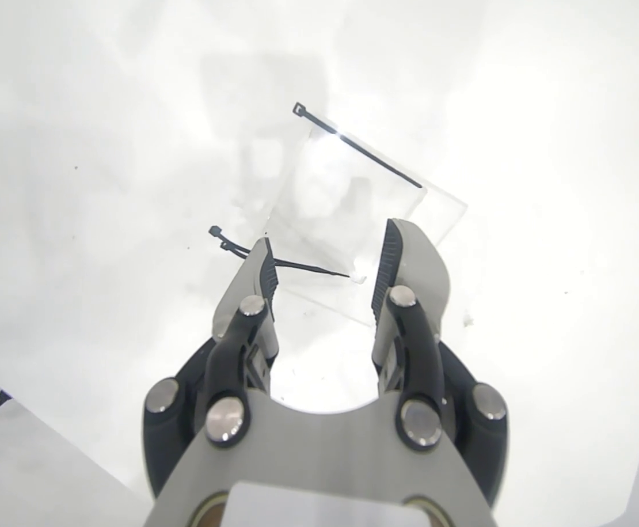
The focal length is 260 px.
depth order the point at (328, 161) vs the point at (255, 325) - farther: the point at (328, 161)
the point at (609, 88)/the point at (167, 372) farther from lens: the point at (167, 372)
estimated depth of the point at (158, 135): 146 millimetres
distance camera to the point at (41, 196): 163 millimetres
